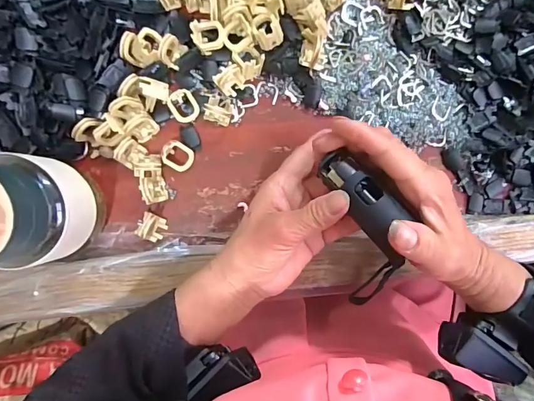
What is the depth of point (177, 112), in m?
0.304
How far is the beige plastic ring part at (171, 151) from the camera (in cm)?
31.4
